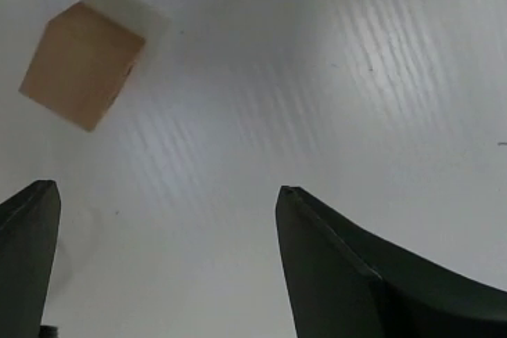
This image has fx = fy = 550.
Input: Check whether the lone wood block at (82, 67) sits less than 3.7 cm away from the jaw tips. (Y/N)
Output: N
